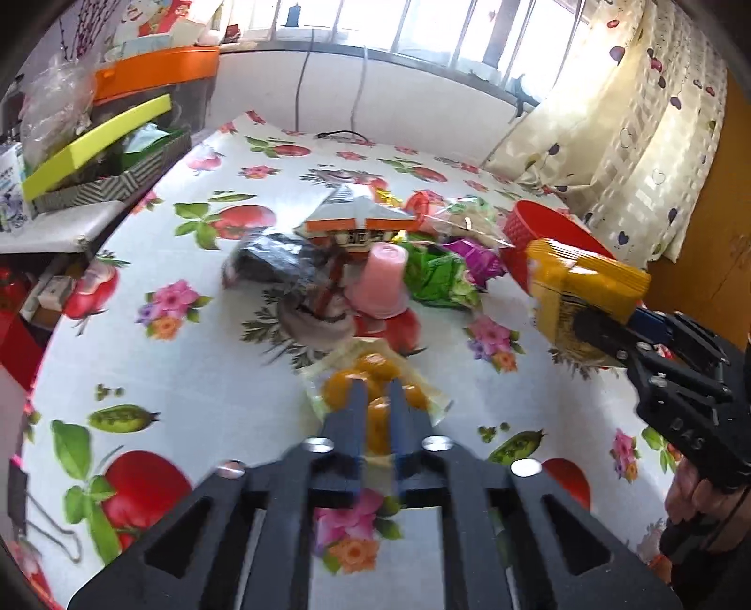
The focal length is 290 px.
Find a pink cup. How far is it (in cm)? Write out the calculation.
Pixel: (379, 295)
Edges: (367, 314), (405, 250)
Apparent span = √((405 - 367)² + (314 - 250)²) = 74 px
Real span ≈ 5.2 cm
Distance = focal length × real span / apparent span = 290 × 5.2 / 74 = 20.4 cm
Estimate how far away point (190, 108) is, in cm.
40.6
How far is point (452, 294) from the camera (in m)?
0.209
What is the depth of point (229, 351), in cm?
16.1
